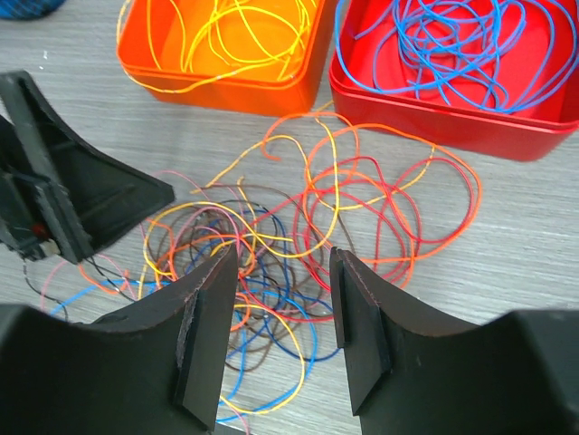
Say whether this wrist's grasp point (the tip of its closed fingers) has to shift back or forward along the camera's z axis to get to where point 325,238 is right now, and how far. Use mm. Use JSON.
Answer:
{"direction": "forward", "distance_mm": 130}

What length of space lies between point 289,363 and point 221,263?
0.651ft

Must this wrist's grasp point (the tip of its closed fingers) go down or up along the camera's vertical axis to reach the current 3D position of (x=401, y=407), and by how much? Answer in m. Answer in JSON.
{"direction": "down", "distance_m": 0.019}

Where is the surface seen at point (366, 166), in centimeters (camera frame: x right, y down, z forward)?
(6.7, -4.5, 31.2)

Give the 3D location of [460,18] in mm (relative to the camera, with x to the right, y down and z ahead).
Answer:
(155, -182, 321)

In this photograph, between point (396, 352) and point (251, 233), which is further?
point (251, 233)

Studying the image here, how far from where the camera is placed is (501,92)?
0.980 feet

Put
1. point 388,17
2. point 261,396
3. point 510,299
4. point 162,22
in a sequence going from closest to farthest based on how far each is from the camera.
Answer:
1. point 510,299
2. point 261,396
3. point 388,17
4. point 162,22

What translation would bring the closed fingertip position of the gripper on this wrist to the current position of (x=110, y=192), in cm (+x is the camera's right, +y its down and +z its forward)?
(-10.9, -3.3, 6.8)

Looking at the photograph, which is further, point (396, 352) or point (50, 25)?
point (50, 25)

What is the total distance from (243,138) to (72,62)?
0.248 m

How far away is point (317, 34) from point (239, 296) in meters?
0.230

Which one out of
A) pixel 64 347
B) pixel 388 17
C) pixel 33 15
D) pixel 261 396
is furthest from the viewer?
pixel 33 15

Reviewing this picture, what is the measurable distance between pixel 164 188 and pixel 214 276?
16.1cm

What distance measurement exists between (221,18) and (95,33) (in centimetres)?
16.3

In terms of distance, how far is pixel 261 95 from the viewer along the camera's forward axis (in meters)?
0.306

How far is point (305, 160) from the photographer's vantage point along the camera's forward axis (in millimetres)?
325

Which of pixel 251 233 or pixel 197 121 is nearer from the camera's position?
pixel 251 233

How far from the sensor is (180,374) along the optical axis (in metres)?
0.076

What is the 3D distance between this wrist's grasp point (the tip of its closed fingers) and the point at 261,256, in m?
0.163

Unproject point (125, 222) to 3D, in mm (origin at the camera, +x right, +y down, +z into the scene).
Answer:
(-107, 3, 228)

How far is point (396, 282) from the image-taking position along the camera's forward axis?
0.286m

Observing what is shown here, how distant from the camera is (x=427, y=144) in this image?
1.000ft

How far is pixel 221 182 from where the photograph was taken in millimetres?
339

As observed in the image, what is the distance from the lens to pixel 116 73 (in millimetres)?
397

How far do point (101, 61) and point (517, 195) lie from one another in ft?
1.476

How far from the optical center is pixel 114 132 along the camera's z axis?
0.379 metres
